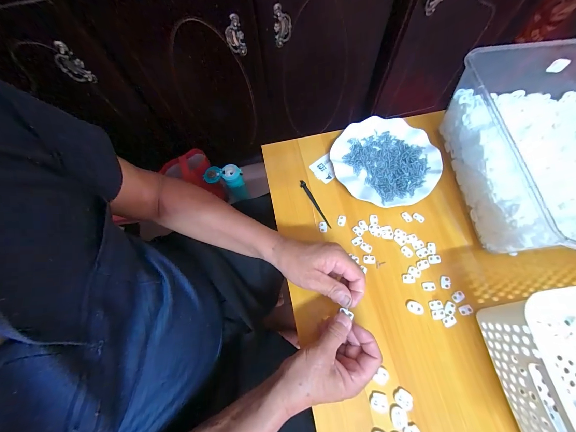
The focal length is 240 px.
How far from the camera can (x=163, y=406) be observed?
293 mm

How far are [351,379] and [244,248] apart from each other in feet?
0.687

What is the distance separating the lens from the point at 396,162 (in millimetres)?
444

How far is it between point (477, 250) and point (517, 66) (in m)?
0.297

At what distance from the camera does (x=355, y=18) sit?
61.7 cm

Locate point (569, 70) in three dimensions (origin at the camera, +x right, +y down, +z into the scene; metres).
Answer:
(0.457, -0.237, 0.394)

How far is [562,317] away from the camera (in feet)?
1.126

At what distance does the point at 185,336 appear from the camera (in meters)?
0.328

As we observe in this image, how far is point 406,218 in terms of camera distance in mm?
414

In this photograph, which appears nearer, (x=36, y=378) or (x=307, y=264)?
(x=36, y=378)

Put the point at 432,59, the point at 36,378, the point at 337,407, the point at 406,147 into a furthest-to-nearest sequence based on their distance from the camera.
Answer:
the point at 432,59 > the point at 406,147 > the point at 337,407 > the point at 36,378

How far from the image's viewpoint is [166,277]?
333 millimetres

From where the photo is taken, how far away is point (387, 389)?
32.5 centimetres

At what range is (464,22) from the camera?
0.652m

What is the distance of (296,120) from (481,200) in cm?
65.9

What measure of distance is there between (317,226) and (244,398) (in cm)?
26.1

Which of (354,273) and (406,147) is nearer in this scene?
(354,273)

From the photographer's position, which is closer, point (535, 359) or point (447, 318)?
point (535, 359)

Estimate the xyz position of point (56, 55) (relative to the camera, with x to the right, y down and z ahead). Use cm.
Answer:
(-45.2, -31.3, 47.3)

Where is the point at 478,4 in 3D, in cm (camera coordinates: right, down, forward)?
(48.1, -53.3, 61.2)

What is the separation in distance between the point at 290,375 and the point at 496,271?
348 millimetres

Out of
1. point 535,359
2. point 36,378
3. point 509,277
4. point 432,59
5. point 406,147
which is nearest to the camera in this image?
point 36,378

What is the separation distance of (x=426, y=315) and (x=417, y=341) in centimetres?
3.9
